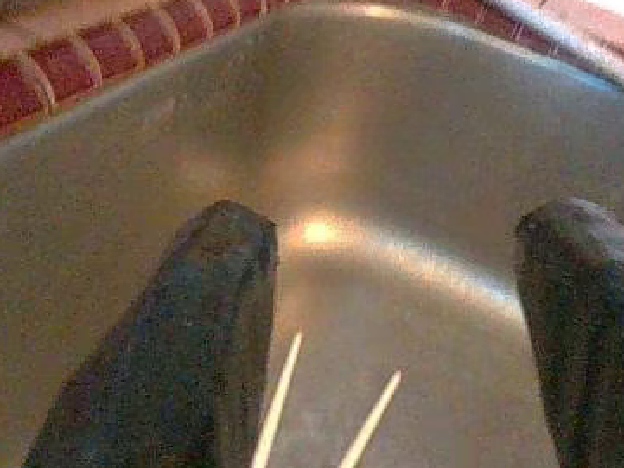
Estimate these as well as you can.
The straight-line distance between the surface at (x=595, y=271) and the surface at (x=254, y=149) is 247 millimetres.
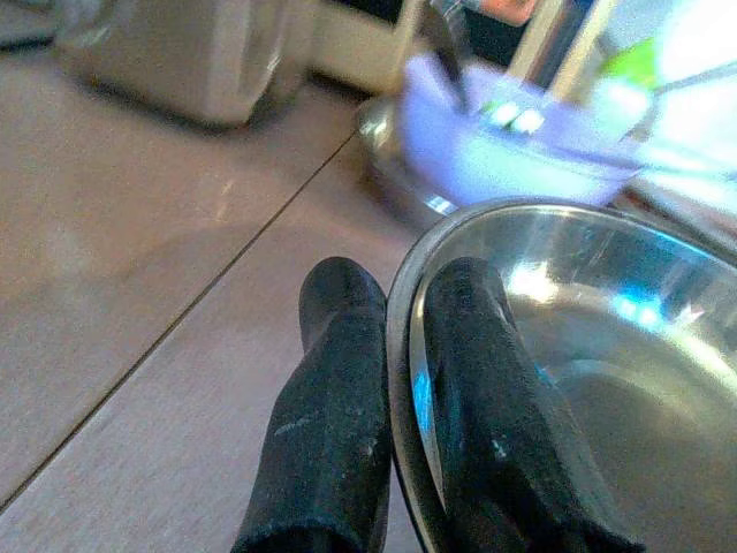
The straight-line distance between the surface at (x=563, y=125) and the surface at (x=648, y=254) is 169 millimetres.
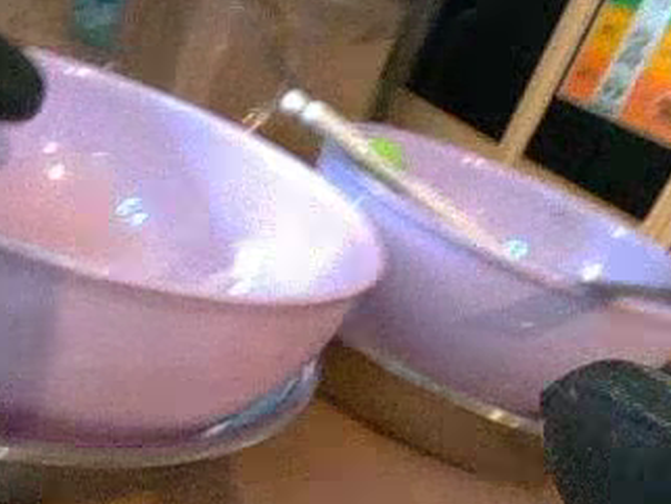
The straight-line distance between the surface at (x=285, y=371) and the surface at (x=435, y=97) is 323 millimetres.
